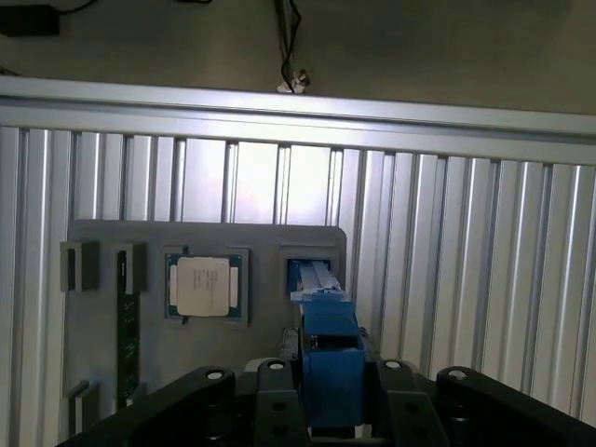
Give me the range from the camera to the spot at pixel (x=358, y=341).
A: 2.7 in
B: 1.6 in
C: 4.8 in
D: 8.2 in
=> C
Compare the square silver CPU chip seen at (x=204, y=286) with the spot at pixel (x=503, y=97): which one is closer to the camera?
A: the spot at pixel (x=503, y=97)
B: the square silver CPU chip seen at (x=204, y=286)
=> B
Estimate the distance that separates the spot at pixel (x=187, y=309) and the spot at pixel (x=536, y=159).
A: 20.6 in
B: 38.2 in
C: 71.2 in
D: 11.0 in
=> D
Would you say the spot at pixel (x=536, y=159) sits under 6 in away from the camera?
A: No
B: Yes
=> A
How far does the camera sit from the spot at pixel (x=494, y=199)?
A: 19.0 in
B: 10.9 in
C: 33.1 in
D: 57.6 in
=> B
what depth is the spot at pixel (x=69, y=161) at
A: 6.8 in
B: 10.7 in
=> B
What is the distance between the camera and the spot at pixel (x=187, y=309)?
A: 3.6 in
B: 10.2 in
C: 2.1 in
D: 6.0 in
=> B
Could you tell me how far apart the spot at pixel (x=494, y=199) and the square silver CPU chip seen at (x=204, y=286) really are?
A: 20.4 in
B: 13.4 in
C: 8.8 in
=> C
